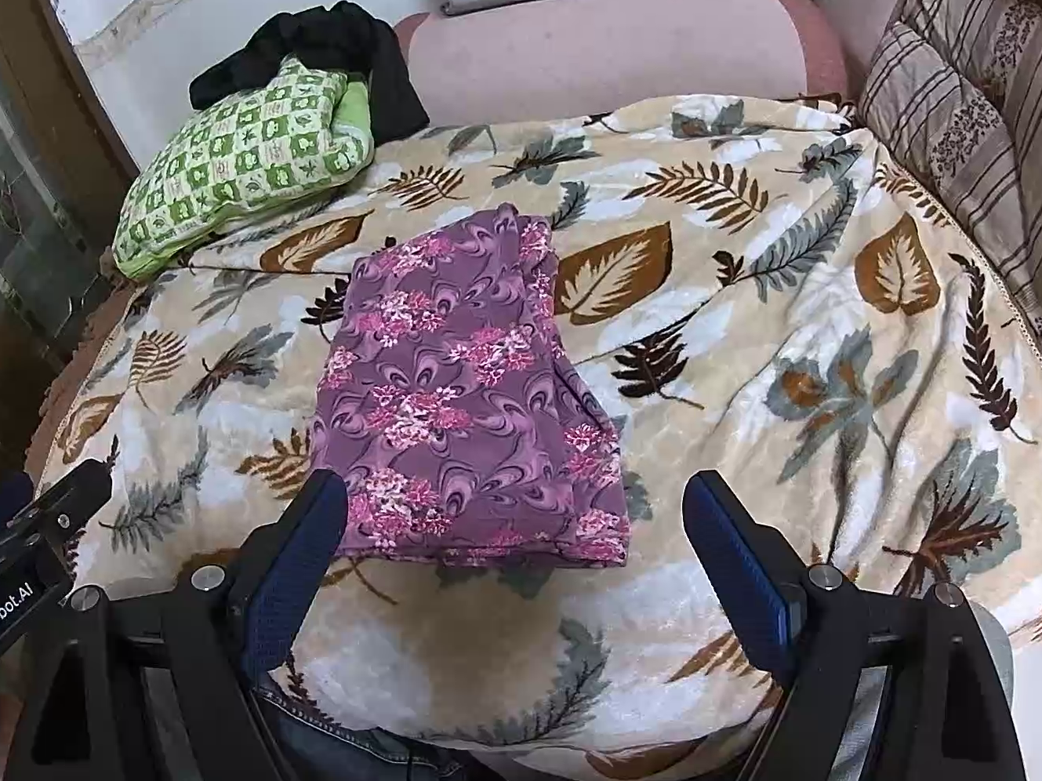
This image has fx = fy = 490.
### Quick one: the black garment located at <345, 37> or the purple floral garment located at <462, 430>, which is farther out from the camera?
The black garment

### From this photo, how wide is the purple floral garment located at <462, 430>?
~20.5 centimetres

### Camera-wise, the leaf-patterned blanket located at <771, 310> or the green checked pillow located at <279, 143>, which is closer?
The leaf-patterned blanket

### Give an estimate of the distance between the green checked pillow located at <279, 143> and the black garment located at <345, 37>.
~22.9 centimetres

